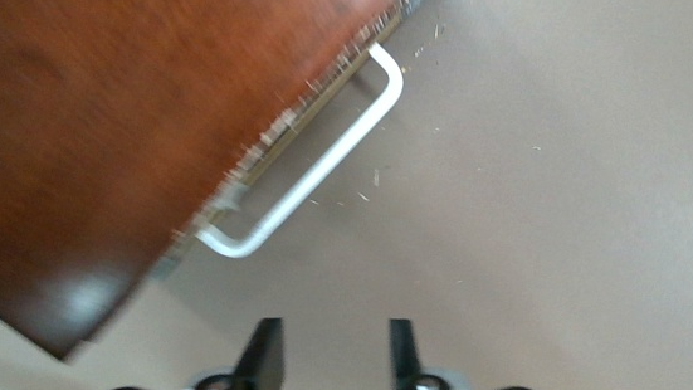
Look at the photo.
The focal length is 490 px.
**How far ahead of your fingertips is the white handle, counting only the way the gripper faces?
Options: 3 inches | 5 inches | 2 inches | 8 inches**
8 inches

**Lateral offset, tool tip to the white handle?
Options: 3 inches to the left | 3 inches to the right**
3 inches to the left

